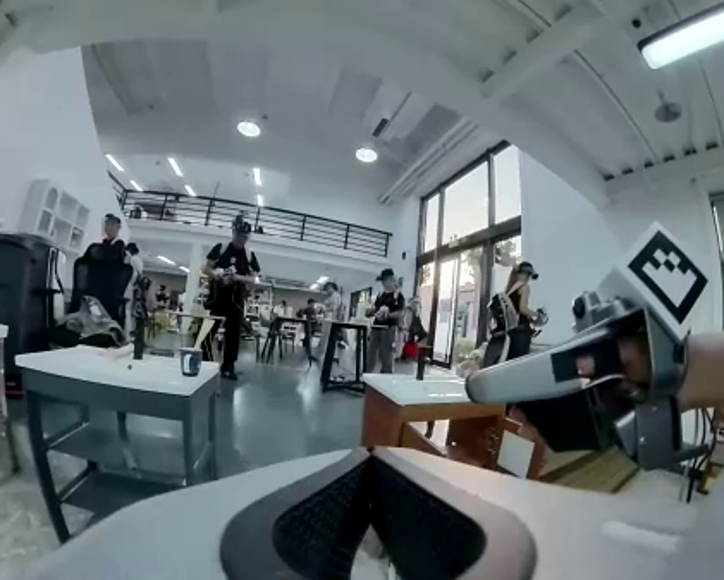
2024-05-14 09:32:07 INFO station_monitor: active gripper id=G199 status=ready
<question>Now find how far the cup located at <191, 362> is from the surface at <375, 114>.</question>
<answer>6.05 metres.</answer>
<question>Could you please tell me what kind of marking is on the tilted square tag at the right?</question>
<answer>A black-and-white blocky marker pattern</answer>
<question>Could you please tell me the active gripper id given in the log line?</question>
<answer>The active gripper id is G199.</answer>
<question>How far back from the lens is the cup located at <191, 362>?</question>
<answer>0.77 metres.</answer>
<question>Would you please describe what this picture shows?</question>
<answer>It shows a wide-angle view of a bright, high-ceilinged indoor space with several people standing among tables and sinks, with gripper parts in the foreground.</answer>
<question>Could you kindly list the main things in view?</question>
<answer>There are people, tables, sink-like units, a cup, an office chair, tall windows, a railed balcony, ceiling lights and gripper parts.</answer>
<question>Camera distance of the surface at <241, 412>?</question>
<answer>1.70 metres.</answer>
